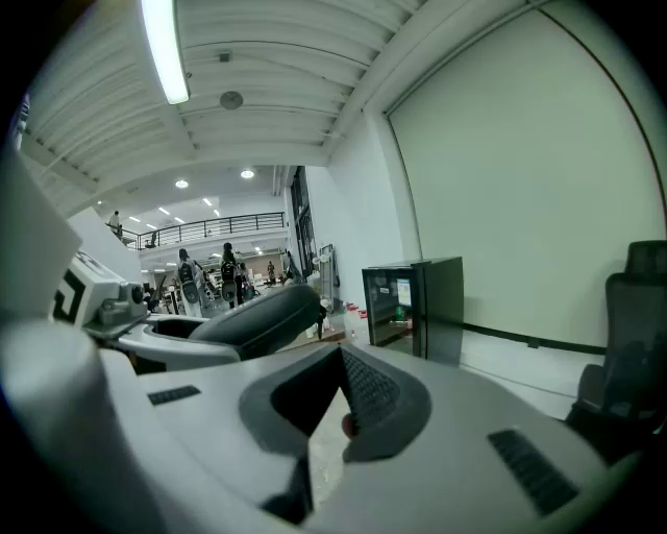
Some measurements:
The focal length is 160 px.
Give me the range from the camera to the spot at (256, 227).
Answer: 628.6 cm from the camera.
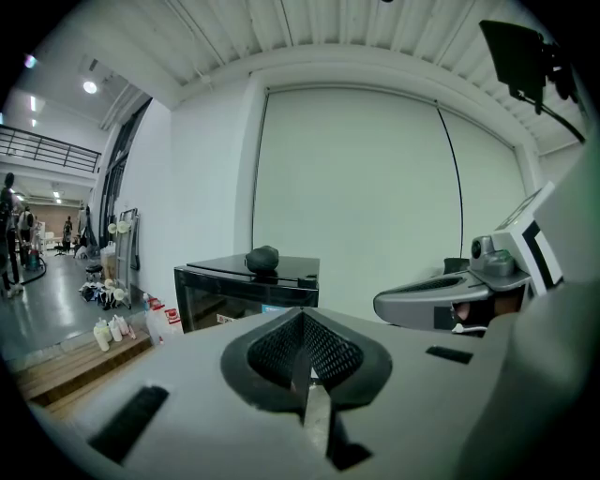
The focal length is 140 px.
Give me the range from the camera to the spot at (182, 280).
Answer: 30.5 cm from the camera.
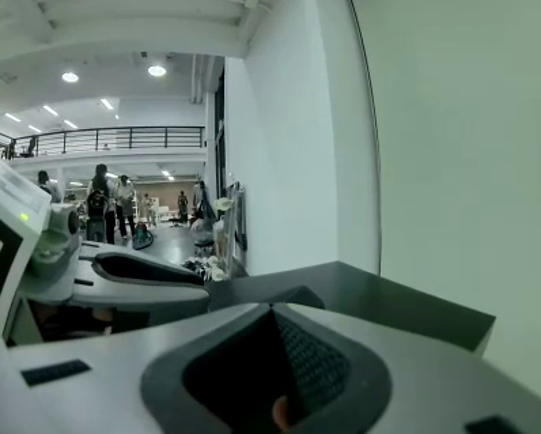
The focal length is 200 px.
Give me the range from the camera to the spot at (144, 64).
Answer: 437.4 cm from the camera.
